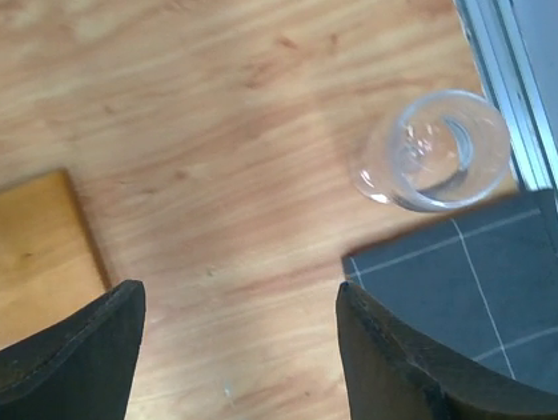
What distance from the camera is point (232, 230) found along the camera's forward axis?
447 millimetres

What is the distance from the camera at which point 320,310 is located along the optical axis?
448mm

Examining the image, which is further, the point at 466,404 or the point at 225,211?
the point at 225,211

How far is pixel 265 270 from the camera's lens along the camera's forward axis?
448mm

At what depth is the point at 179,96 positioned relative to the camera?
442mm

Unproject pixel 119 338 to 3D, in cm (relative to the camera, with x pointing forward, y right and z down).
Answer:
(12.2, -3.8, 3.1)

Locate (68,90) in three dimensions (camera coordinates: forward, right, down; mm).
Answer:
(444, -182, -103)

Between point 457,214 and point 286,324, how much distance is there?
17.1cm

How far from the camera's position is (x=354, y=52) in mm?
437

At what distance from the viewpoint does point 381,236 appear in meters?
0.44

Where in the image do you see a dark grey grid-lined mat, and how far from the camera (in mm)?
(478, 299), 419 mm

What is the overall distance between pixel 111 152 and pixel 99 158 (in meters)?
0.01

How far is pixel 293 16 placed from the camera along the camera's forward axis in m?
0.44

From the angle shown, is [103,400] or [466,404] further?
[103,400]

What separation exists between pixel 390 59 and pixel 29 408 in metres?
0.41

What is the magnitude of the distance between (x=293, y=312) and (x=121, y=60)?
0.859 ft

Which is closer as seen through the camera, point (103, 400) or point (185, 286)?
point (103, 400)

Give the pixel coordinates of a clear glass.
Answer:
(434,152)

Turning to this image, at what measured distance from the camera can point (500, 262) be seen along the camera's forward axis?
41.6 cm
